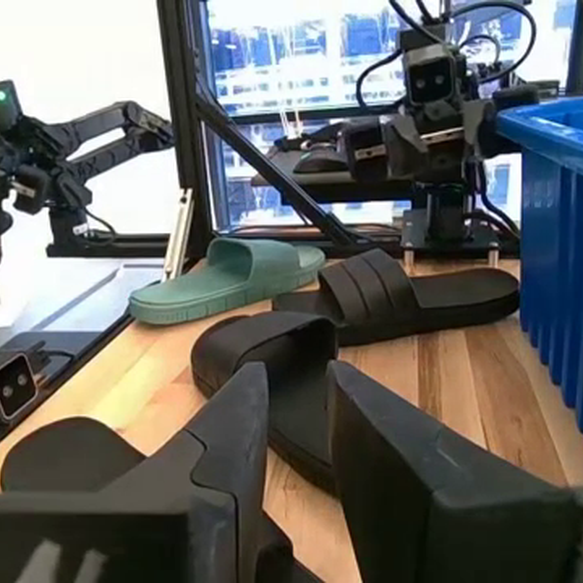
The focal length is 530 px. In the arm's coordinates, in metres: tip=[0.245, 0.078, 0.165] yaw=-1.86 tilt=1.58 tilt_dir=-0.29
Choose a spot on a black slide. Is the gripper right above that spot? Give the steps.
Black slide: pixel (382, 305)
Spot straight below the gripper: below the image
Gap right in the image ≈ 0.105 m
Gap up in the image ≈ 0.370 m
Image right, in the arm's axes = (cos(yaw), sin(yaw)) = (cos(-1.86), sin(-1.86)) = (-0.285, -0.958)
Image up, in the arm's axes = (-sin(yaw), cos(yaw)) = (0.958, -0.285)
Move = gap right · image right + gap up · image up = 0.105 · (-0.285, -0.958) + 0.370 · (0.958, -0.285) = (0.325, -0.206) m
New position = tip + move = (0.245, 0.078) + (0.325, -0.206) = (0.570, -0.128) m
Length of the move = √(0.325² + (-0.206)²) = 0.385 m
Lined up (within 0.02 m)? 0.385 ≥ 0.02, so no
